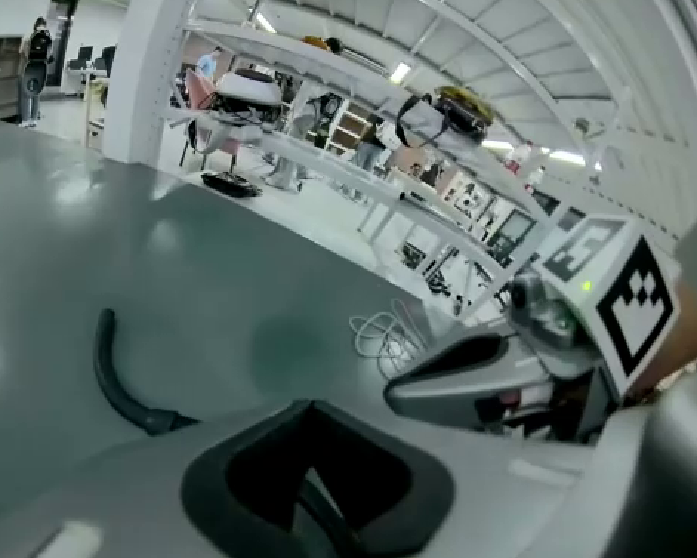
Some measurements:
Question: What distance is point (231, 148) from the camera at?
A. 1.818 m
B. 3.229 m
Answer: A

Question: Quick one: depth of point (230, 299)?
A. 0.534 m
B. 0.914 m
C. 1.565 m
Answer: A

Question: Point (305, 348) or point (481, 218), farther from camera?
A. point (305, 348)
B. point (481, 218)
Answer: B

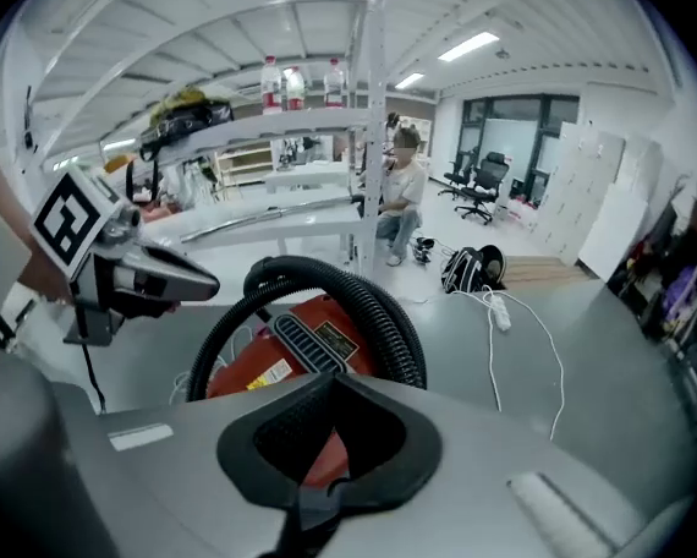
Question: What distance is point (197, 275) from the camera at?
A. 0.154 m
B. 0.085 m
C. 0.047 m
Answer: A

Question: Quick one: depth of point (204, 255)?
A. 0.638 m
B. 1.418 m
C. 0.951 m
Answer: B

Question: Point (479, 153) or point (342, 165), farther from camera?
A. point (479, 153)
B. point (342, 165)
Answer: A

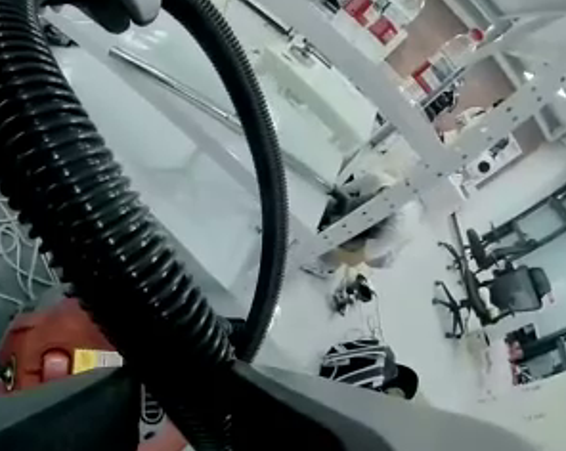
Question: What distance is point (111, 0) from the camera at?
A. 0.153 m
B. 0.086 m
Answer: A

Question: Quick one: depth of point (144, 44)?
A. 2.535 m
B. 1.689 m
C. 0.750 m
D. 1.125 m
Answer: C

Question: Point (375, 249) or point (60, 316), farther from camera?
A. point (375, 249)
B. point (60, 316)
Answer: A

